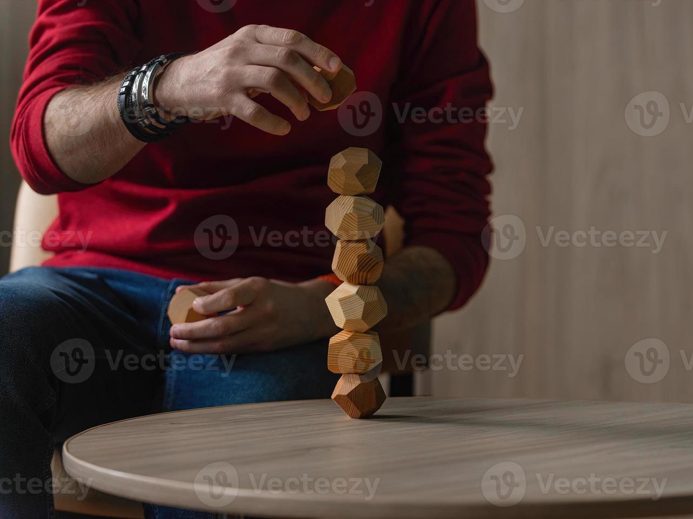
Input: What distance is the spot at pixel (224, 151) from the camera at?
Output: The z-distance from the camera to the spot at pixel (224, 151) is 126.0 cm.
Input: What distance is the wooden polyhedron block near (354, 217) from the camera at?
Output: The z-distance from the camera to the wooden polyhedron block near (354, 217) is 93.2 cm.
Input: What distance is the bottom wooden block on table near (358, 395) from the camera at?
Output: The z-distance from the camera to the bottom wooden block on table near (358, 395) is 94.5 cm.
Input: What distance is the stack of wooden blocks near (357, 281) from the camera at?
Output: The z-distance from the camera to the stack of wooden blocks near (357, 281) is 95.1 cm.
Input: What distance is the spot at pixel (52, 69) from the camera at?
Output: The z-distance from the camera to the spot at pixel (52, 69) is 119.3 cm.
